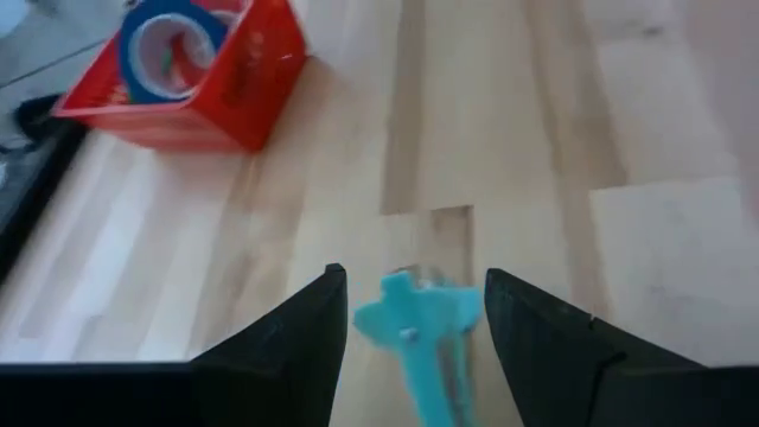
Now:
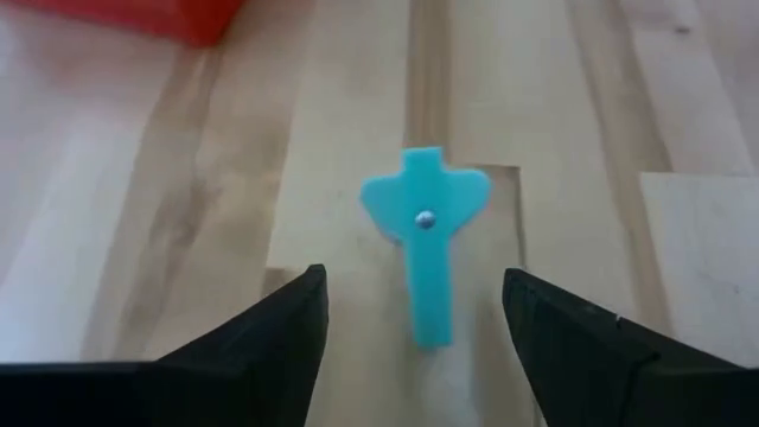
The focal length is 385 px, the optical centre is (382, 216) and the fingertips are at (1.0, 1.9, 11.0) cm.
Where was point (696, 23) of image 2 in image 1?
[670, 21]
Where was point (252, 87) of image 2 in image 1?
[281, 176]
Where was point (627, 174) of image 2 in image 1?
[578, 195]
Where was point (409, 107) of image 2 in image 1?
[386, 172]
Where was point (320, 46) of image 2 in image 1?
[327, 135]
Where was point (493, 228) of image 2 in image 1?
[446, 261]
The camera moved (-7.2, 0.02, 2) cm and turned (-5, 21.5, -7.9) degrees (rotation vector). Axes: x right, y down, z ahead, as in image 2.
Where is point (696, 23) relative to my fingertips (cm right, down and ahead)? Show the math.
Same point in image 1: (670, 21)
Lens distortion: small
Corrected for the turn = (670, 21) rotated by (5, -21.5, 7.9) degrees = (515, 45)
Shift in x = 515 - 696 = -181 px
Pixels from centre = 515 - 382 = 133 px
Depth = (focal length · move right - pixels from centre · move ahead) / shift = (385 · (-7.2) - 133 · 2) / (-181) = (-2772 - 266) / (-181) = -3038 / (-181) = 16.8 cm
Right of the camera ≈ 13.9 cm
Down from the camera ≈ -8.6 cm
Offset = (right, down, depth) - fingertips = (13.9, -8.6, 16.8) - (1.0, 1.9, 11.0) = (12.9, -10.5, 5.8) cm
Between the fingers? no
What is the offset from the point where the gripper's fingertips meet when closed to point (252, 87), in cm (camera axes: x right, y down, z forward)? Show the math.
Same point in image 1: (281, 176)
Lens distortion: small
Corrected for the turn = (281, 176) rotated by (5, -21.5, 7.9) degrees = (108, 102)
Shift in x = 108 - 252 = -144 px
Pixels from centre = 108 - 382 = -274 px
Depth = (focal length · move right - pixels from centre · move ahead) / shift = (385 · (-7.2) - (-274) · 2) / (-144) = (-2772 - (-548)) / (-144) = -2224 / (-144) = 15.4 cm
Right of the camera = (x - centre x) · depth / focal length = (252 - 382) · 15.4 / 385 = -5.2 cm
Down from the camera = (y - centre y) · depth / focal length = (87 - 216) · 15.4 / 385 = -5.2 cm
Offset = (right, down, depth) - fingertips = (-5.2, -5.2, 15.4) - (1.0, 1.9, 11.0) = (-6.2, -7.1, 4.4) cm
Between the fingers? no
